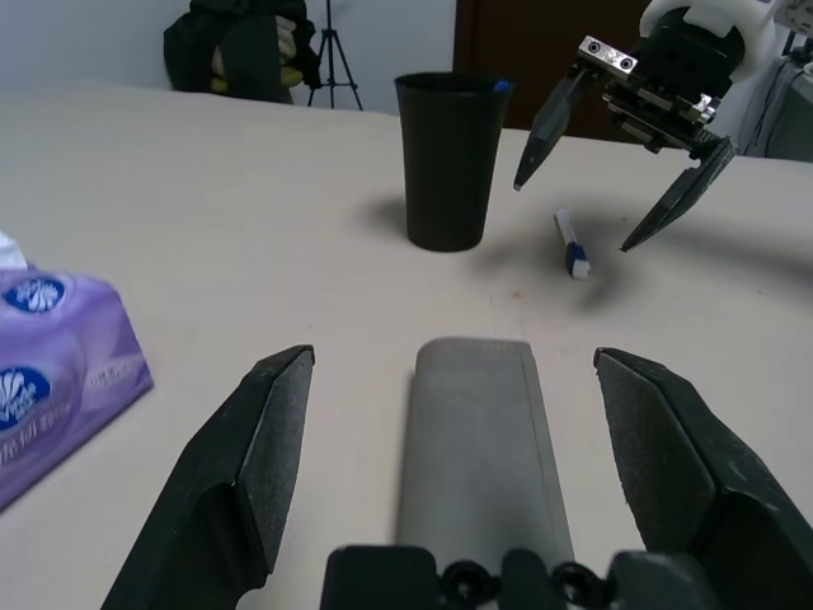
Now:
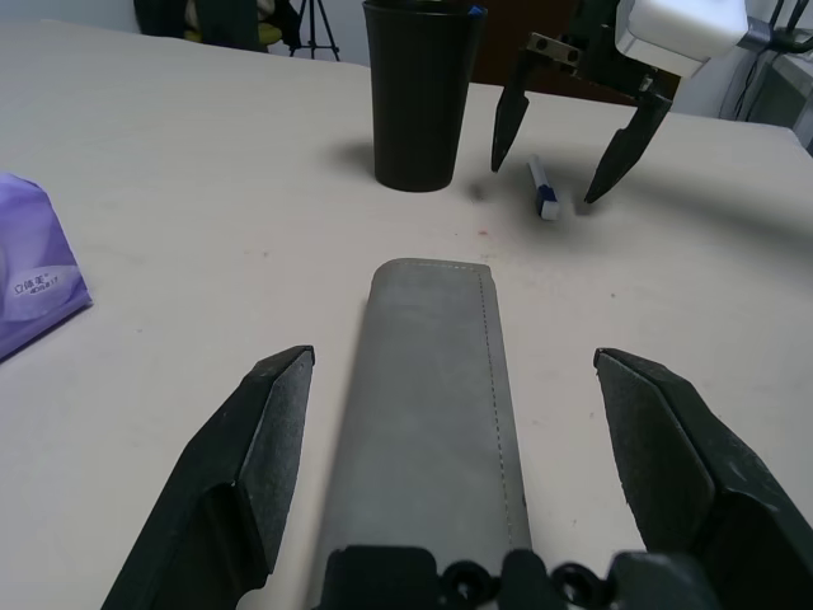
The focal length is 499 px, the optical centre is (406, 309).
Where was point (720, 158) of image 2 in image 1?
[746, 200]
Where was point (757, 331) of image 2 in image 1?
[797, 395]
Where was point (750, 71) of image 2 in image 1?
[769, 91]
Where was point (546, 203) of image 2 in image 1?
[577, 262]
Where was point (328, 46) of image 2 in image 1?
[346, 83]
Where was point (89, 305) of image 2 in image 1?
[151, 386]
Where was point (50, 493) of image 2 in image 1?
hidden
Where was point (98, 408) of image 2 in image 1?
hidden
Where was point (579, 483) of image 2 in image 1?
hidden
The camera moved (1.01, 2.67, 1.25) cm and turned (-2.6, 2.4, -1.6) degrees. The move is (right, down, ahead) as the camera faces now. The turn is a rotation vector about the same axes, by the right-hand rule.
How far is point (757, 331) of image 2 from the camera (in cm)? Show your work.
Same point in image 1: (797, 395)
Lens distortion: small
With the camera's turn undone = (797, 395) rotated by (2.6, -2.4, 1.6) degrees = (760, 380)
Shift in y = 380 - 331 = 49 px
Pixels from centre = 380 - 309 = 71 px
Depth = (focal length * move down - pixels from centre * move ahead) / shift = (499 * 2.67 - 71 * 1.25) / 49 = (1332.33 - 88.75) / 49 = 1243.58 / 49 = 25.4 cm
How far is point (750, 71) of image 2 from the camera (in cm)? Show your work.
Same point in image 1: (769, 91)
Lens distortion: small
With the camera's turn undone = (769, 91) rotated by (2.6, -2.4, 1.6) degrees = (751, 80)
Shift in y = 80 - 71 = 9 px, too small to triangulate
Depth ≈ 157.5 cm
